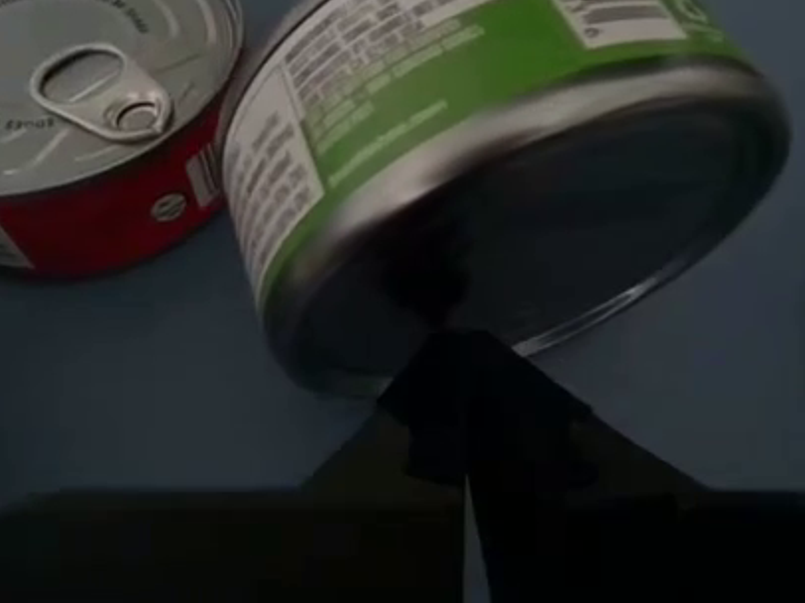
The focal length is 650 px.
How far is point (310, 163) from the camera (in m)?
0.073
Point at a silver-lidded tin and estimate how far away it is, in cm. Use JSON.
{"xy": [502, 127], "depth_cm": 6.5}
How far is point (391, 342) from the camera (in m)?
0.097
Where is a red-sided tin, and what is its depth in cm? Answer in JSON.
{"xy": [18, 66], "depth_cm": 13.2}
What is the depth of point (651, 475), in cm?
6.1
